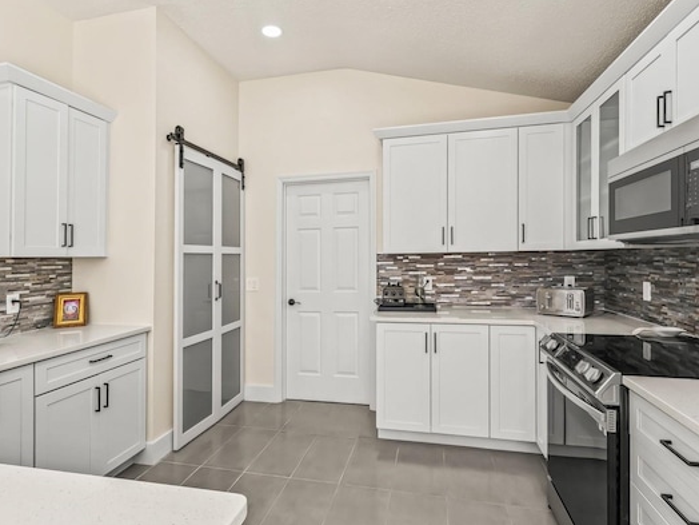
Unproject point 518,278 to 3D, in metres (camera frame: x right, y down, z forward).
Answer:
(1.42, 0.14, 3.59)

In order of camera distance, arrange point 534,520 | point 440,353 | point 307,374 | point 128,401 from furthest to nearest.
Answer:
point 307,374
point 440,353
point 128,401
point 534,520

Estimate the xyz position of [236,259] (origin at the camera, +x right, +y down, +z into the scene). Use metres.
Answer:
(-1.09, -0.02, 4.01)

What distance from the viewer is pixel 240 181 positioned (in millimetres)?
4095

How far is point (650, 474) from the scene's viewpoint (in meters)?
1.38

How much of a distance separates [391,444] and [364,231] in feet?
6.19

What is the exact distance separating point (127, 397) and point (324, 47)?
3.03 meters

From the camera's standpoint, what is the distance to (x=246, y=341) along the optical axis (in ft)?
13.6

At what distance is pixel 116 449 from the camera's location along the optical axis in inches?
97.7

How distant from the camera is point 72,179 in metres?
2.62

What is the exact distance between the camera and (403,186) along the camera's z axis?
3.47m

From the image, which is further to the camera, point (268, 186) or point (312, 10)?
point (268, 186)

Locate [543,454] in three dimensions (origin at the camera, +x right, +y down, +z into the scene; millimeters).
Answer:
(1344, 1337, 2929)

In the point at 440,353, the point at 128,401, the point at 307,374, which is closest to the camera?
the point at 128,401

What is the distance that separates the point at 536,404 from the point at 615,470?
4.77 feet

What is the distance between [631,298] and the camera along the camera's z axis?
9.78 feet

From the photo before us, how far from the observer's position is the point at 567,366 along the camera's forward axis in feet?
6.35

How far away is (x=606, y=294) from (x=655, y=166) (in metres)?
1.97

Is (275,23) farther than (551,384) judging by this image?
Yes

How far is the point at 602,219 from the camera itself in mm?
2707

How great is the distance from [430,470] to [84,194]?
289cm

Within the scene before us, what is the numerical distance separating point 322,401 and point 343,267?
1.32 metres

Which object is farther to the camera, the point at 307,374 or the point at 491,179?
the point at 307,374
